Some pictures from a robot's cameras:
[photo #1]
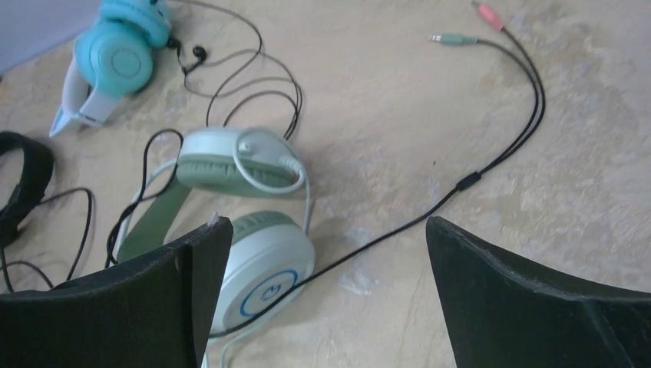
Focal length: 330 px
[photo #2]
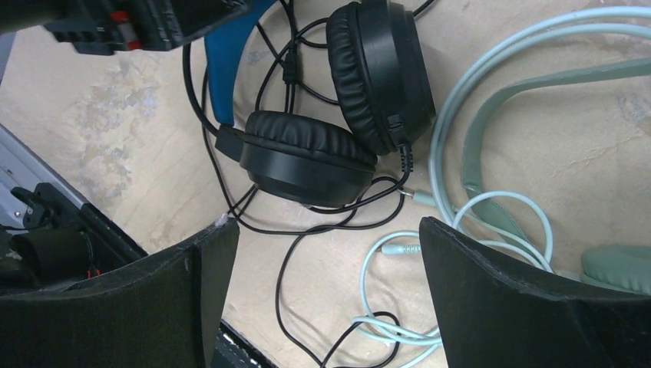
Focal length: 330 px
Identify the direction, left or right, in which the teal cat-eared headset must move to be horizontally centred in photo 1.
right
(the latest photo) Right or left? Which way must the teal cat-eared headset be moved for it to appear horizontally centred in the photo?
left
